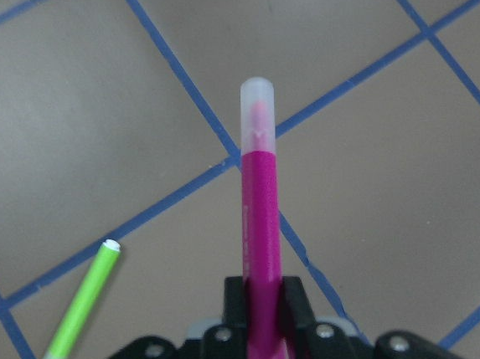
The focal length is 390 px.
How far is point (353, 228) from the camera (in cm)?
35.5
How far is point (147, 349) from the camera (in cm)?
10.5
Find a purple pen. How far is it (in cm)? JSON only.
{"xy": [262, 277], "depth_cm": 15.0}
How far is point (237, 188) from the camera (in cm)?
35.7
